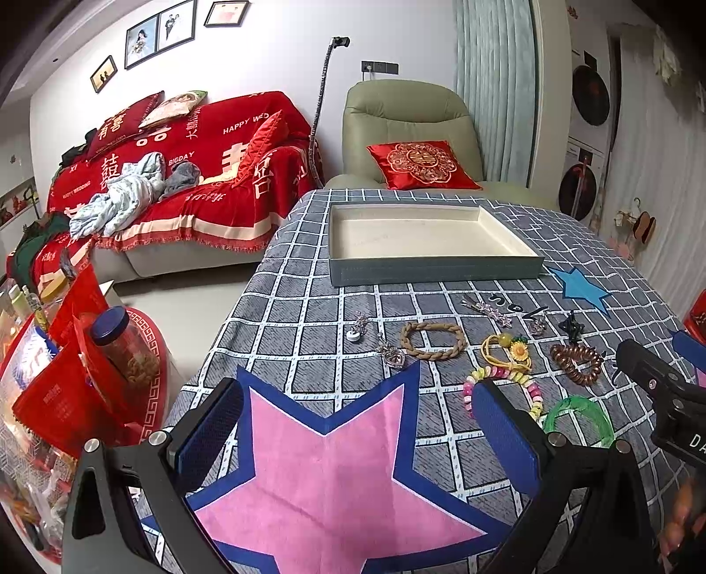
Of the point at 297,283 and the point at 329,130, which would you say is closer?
the point at 297,283

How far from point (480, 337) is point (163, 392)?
1.746ft

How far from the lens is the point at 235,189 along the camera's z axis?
1.02m

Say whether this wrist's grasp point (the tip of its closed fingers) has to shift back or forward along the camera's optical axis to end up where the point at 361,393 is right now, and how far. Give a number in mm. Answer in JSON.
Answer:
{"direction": "forward", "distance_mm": 72}

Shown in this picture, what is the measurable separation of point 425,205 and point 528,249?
20.5 cm

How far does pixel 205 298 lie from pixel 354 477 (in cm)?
130.9

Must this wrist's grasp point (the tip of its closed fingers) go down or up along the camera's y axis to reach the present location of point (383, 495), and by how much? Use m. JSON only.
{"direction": "down", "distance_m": 0.085}

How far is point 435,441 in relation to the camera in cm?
16.6

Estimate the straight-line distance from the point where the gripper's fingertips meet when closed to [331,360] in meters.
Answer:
0.10

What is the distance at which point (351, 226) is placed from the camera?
0.45 meters

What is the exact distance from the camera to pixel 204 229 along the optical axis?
3.285 ft

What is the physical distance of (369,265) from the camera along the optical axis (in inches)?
11.63

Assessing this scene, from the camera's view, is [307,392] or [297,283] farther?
[297,283]

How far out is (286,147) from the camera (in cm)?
95.1

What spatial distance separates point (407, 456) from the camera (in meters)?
0.16

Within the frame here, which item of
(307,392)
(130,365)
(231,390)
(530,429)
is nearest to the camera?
(530,429)

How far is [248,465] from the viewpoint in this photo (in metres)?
0.15

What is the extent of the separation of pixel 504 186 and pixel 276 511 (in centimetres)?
138.8

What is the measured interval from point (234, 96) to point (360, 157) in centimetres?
111.0

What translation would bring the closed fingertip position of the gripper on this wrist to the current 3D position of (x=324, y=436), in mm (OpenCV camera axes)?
(-22, 59, 43)

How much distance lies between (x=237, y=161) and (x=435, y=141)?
1.12 metres

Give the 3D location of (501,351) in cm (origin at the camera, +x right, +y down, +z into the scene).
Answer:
(13.7, 4.7, 22.7)

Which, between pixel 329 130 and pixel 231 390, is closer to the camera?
pixel 231 390

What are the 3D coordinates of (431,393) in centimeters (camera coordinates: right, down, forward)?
(5.8, 7.1, 19.7)

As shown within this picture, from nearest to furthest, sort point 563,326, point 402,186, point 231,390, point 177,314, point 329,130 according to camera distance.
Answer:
1. point 231,390
2. point 563,326
3. point 402,186
4. point 177,314
5. point 329,130

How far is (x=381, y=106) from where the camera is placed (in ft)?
3.87

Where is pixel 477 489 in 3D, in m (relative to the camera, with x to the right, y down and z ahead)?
(0.078, 0.121, 0.132)
